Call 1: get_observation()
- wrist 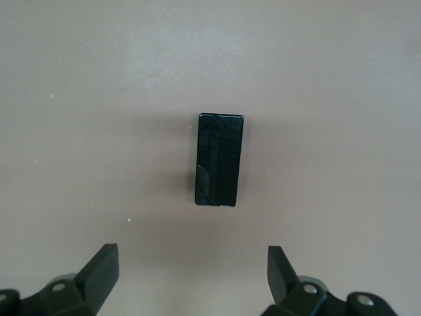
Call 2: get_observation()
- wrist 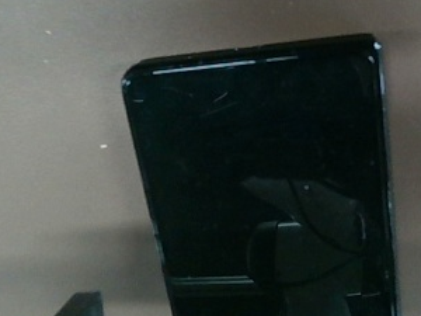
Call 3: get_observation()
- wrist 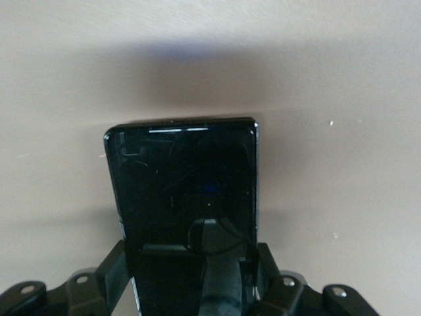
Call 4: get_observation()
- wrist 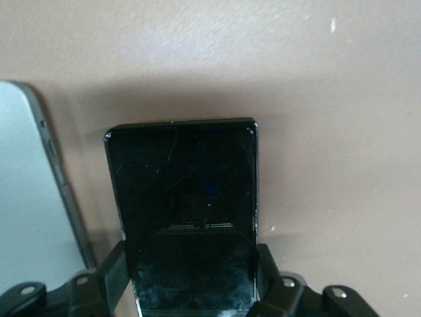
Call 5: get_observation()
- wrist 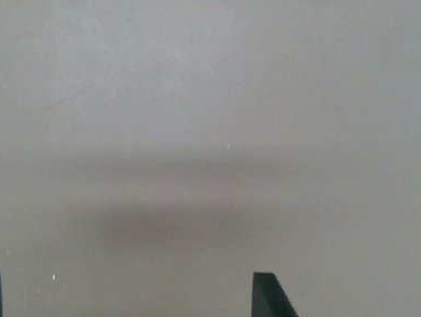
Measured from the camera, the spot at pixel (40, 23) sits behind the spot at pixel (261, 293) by 0.367 m.
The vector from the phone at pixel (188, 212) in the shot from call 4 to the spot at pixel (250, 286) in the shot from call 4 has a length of 0.054 m.
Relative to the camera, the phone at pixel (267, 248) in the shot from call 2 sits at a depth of 0.157 m.
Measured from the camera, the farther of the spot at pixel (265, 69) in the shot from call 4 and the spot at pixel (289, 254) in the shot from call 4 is the spot at pixel (289, 254) in the shot from call 4.
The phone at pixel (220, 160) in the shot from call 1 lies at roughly 0.416 m from the camera.
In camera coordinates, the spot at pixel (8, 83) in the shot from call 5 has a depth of 0.514 m.
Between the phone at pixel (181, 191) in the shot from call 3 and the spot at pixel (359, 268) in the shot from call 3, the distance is 0.155 m.
